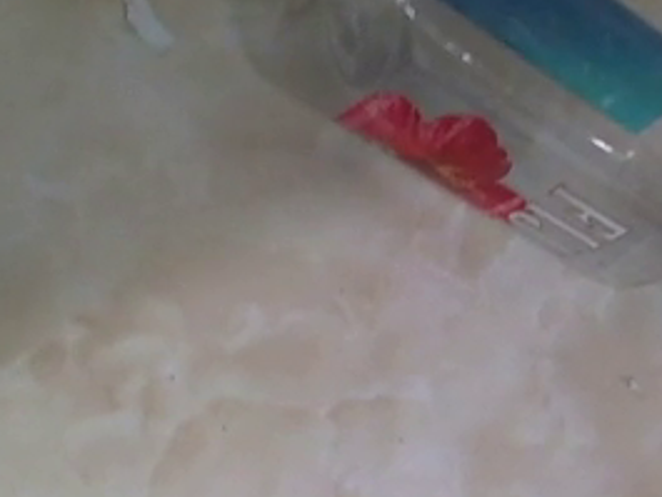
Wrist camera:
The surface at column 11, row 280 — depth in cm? 21.8cm
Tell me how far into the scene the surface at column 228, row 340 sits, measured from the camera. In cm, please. 23.4cm
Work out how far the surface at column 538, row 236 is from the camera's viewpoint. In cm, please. 25.9cm
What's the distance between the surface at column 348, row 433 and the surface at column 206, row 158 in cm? 7.4cm
